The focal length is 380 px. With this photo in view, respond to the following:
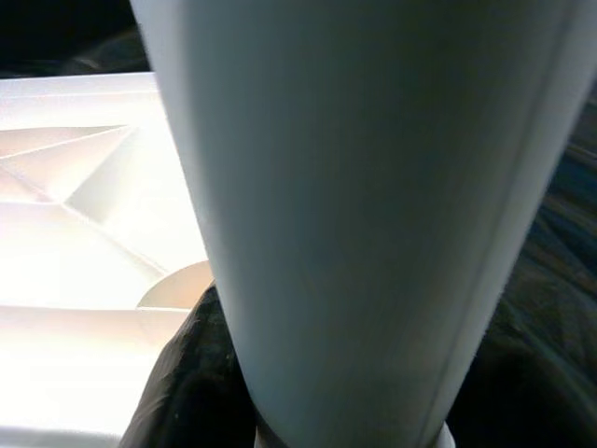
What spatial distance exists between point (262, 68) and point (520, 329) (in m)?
0.056

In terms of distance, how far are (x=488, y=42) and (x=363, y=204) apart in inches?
0.82

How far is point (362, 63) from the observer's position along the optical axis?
0.121 ft

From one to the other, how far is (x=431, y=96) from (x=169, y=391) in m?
0.053

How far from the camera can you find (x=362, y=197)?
4.5cm

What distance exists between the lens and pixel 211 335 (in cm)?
6.3

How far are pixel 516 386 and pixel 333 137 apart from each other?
48 millimetres

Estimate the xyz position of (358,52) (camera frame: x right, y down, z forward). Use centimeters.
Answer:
(0.6, -1.6, 3.6)

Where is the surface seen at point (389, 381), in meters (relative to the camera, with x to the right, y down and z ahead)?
(0.013, 0.023, 0.053)

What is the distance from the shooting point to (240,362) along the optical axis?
6.1 cm

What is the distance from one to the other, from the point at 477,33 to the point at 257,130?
2.4cm

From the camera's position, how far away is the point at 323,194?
0.045 metres

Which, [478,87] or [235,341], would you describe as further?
[235,341]

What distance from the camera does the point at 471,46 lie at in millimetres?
36

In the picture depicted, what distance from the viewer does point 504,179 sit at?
0.155 ft

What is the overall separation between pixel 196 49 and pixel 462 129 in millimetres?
31

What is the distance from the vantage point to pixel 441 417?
61 mm

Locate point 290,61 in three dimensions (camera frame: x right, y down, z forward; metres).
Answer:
(-0.001, -0.016, 0.039)

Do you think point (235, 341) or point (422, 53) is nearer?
point (422, 53)

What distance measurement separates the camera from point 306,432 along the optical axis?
58 mm
